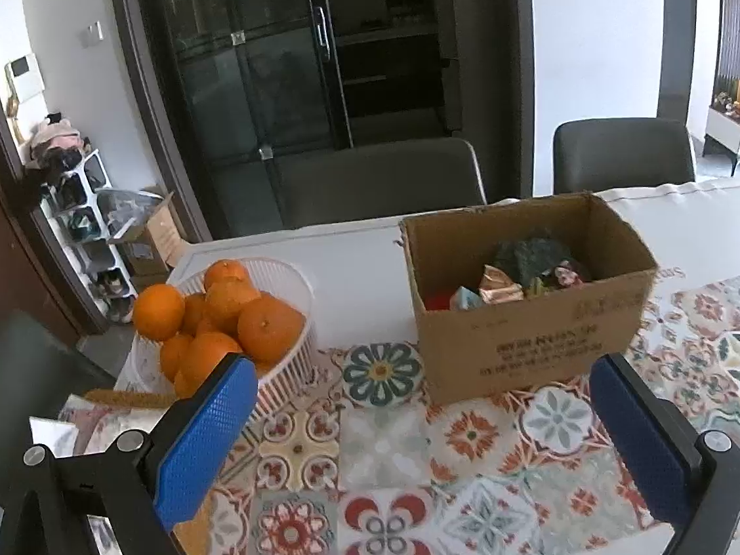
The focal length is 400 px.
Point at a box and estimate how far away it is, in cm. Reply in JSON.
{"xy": [510, 345], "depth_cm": 36.1}
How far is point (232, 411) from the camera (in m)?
0.092
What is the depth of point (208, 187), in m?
1.654
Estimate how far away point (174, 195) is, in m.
1.529
